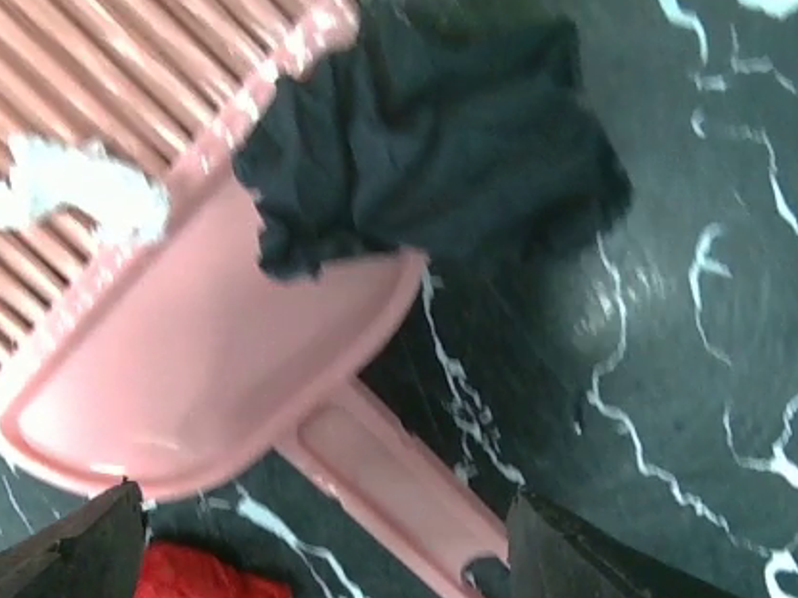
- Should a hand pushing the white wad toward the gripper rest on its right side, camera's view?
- No.
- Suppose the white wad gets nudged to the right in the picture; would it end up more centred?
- Yes.
